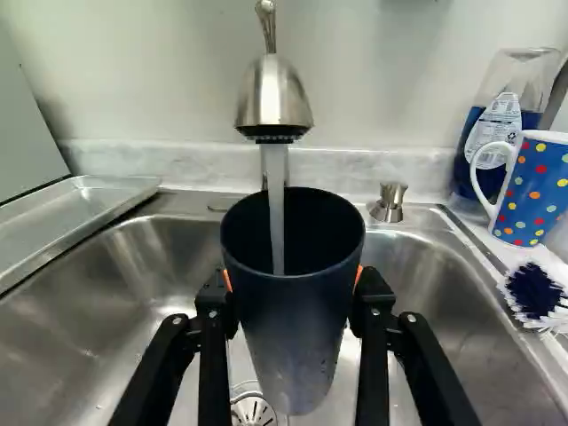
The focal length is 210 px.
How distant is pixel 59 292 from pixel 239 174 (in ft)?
1.084

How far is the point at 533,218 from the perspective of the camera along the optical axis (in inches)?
10.45

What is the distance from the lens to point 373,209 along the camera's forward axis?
0.382 meters

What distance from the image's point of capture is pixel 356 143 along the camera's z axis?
41.5cm

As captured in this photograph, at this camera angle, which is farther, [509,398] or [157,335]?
[509,398]

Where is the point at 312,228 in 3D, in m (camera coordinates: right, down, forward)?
(0.015, 0.005, 0.158)

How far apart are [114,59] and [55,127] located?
0.809ft

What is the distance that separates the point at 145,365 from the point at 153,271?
361mm

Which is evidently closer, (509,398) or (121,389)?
(509,398)

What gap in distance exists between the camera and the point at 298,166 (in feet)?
1.409

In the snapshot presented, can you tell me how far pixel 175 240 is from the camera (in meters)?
0.389

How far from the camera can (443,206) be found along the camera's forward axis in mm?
395

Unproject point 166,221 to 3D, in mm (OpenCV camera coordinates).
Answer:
(-224, -1, 378)

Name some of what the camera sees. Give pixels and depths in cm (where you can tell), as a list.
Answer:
- dark cup [299,341]
- tap [273,99]
- water [277,209]
- sink [426,267]: 30.6 cm
- spotted mug [532,190]: 25.4 cm
- brush [534,287]: 20.3 cm

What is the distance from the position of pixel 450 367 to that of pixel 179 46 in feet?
1.763

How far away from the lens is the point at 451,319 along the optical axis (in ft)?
0.889

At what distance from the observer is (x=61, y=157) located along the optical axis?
44.6 cm
